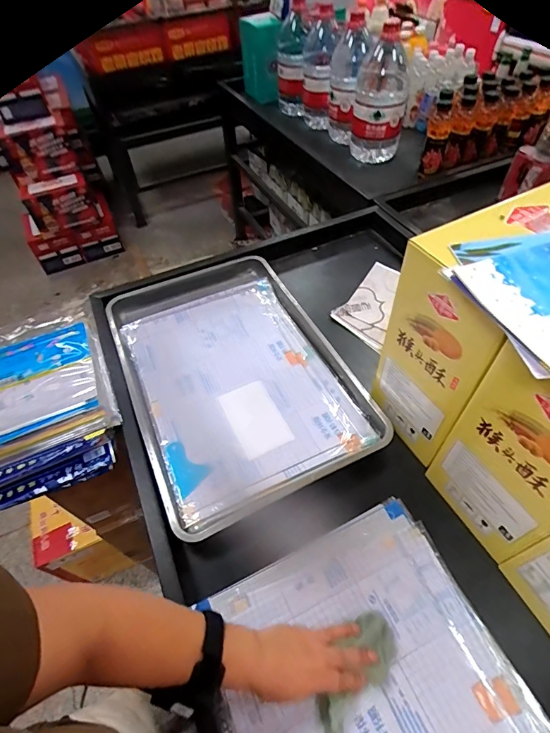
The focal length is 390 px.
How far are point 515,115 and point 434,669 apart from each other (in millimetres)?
1295

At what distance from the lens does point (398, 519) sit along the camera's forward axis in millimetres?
617

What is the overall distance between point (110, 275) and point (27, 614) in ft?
6.846

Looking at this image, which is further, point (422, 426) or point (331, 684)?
point (422, 426)

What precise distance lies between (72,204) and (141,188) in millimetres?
434

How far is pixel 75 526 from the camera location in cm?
106.3

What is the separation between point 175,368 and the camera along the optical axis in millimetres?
773

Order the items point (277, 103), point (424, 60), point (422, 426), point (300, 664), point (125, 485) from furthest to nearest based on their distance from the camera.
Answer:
point (277, 103) → point (424, 60) → point (125, 485) → point (422, 426) → point (300, 664)

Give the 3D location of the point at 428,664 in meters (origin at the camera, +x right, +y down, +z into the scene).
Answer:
(0.198, 0.384, 0.509)

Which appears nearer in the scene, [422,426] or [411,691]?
[411,691]

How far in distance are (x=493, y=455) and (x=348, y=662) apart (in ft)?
1.022

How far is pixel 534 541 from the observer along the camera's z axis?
1.614 feet

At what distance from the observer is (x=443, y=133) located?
3.415 ft

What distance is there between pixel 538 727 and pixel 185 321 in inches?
32.20

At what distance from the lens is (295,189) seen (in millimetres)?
1574

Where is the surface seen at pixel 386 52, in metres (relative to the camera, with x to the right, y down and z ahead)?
(0.290, -0.816, 1.025)

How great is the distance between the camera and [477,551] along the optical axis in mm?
625

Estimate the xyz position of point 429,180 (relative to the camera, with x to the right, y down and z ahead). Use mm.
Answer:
(431, -519, 1103)

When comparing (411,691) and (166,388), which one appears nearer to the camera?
(411,691)

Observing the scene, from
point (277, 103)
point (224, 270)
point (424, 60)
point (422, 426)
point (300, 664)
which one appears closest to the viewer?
point (300, 664)

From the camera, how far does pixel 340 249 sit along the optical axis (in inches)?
40.19

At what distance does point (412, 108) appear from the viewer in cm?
128.6

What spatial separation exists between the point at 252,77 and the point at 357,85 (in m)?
0.469
